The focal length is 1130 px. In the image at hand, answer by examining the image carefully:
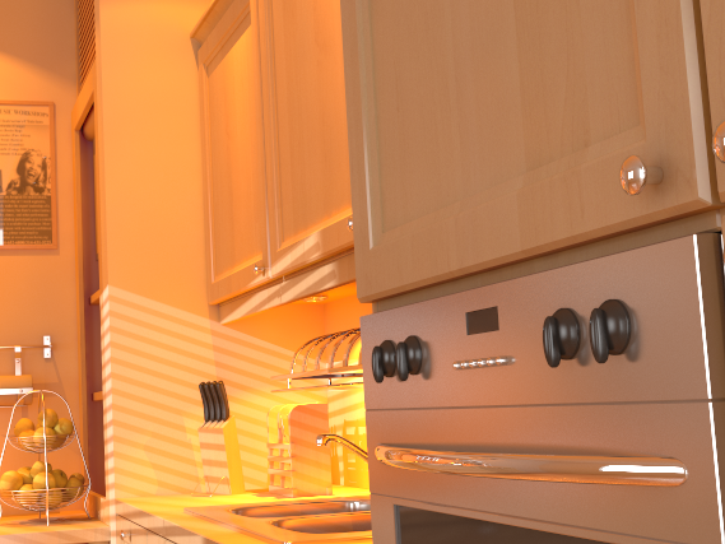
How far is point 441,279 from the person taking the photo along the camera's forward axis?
1.06 m

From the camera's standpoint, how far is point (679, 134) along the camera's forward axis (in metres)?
0.73

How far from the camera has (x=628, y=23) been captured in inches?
31.2

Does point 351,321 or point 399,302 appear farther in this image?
point 351,321

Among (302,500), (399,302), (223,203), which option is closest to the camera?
(399,302)

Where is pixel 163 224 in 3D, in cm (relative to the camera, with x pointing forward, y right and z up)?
(302, -54, 13)

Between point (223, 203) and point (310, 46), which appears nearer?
point (310, 46)

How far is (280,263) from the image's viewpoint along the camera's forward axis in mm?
2408

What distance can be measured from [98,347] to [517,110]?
2.87m

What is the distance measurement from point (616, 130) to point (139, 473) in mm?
2324

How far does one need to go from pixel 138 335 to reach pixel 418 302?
77.5 inches

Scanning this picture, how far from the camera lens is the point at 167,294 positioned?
9.85 feet

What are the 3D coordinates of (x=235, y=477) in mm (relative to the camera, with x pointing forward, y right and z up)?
(2855, -324, -522)

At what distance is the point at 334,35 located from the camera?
6.93ft

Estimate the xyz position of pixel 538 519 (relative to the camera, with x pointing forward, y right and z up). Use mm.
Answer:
(899, 136, -193)

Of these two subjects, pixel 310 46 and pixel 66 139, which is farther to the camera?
pixel 66 139

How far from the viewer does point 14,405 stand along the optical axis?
125 inches

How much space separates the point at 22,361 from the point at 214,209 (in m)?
0.97

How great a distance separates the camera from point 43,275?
3.57m

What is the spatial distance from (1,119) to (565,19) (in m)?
3.03

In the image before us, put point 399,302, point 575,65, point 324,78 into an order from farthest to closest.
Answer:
point 324,78, point 399,302, point 575,65

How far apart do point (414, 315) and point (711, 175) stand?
446 mm

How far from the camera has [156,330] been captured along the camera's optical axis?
298 cm
